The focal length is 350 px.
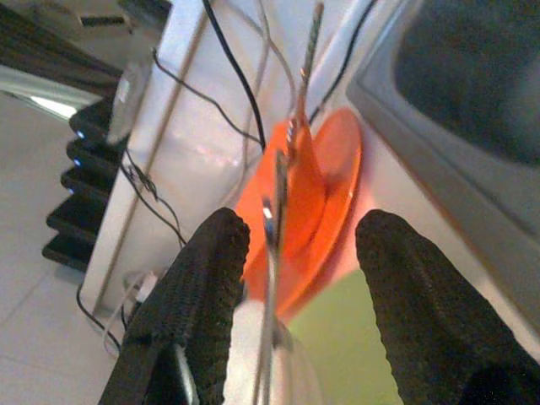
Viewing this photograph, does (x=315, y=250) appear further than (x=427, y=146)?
Yes

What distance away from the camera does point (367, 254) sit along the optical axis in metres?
0.097

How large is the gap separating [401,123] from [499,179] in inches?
4.86

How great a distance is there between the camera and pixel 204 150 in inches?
20.63

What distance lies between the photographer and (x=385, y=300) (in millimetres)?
85

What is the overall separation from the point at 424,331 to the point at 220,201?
1.699 ft

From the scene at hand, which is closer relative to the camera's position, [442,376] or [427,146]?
[442,376]

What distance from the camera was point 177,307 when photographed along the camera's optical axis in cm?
6.5

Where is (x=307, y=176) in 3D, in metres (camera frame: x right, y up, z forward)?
(0.029, 0.022, 0.287)

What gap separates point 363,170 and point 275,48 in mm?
241

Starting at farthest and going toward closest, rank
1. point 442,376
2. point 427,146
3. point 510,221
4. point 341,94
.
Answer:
1. point 341,94
2. point 427,146
3. point 510,221
4. point 442,376

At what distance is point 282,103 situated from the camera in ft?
1.592

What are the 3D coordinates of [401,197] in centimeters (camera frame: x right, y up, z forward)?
(8.3, 0.4, 22.1)

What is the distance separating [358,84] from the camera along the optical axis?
38.8 cm

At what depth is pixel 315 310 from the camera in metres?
0.231

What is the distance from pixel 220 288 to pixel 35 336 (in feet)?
2.365

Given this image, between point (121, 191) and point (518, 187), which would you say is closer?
point (518, 187)

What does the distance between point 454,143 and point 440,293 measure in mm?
161

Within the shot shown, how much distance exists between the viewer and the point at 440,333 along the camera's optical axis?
6.3 cm

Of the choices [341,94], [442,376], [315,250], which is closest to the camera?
[442,376]

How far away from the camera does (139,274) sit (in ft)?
2.202

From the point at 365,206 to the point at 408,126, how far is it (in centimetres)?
6.8

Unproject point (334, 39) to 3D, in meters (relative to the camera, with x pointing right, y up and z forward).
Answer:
(0.081, 0.218, 0.447)
